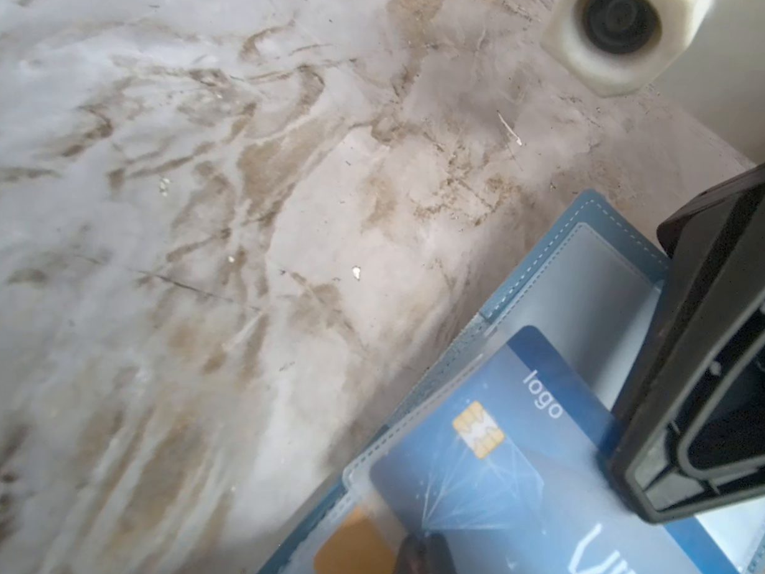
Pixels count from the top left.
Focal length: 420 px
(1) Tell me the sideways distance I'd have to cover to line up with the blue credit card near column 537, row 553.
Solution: About 25 mm to the right.
